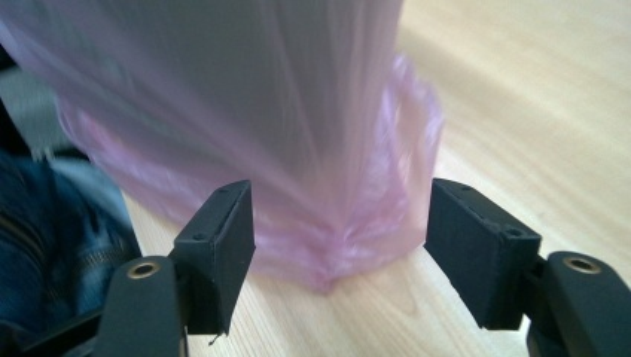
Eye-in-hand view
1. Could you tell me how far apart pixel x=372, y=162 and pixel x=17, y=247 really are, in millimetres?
roughly 222 mm
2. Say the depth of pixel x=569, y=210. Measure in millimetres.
roughly 198 mm
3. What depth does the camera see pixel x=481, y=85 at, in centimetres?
roughly 26.5 cm
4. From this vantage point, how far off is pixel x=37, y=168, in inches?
roughly 10.4 in
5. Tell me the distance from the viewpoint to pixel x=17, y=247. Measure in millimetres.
roughly 187 mm
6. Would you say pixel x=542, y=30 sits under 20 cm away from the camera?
no
